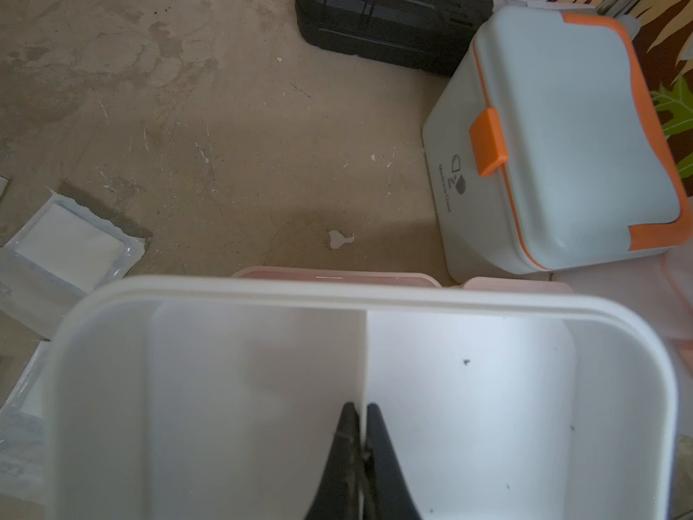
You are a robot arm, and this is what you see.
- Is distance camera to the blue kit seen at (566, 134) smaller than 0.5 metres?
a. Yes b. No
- a
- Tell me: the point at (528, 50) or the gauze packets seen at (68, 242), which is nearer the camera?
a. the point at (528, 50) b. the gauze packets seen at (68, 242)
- a
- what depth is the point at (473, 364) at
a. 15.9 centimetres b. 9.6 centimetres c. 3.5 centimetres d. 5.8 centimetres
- b
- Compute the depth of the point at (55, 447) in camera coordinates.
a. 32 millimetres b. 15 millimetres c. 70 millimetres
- c
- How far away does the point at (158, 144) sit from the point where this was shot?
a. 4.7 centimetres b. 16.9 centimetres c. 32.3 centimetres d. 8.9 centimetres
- c
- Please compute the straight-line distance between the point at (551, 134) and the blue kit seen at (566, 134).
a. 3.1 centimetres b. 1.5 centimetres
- b
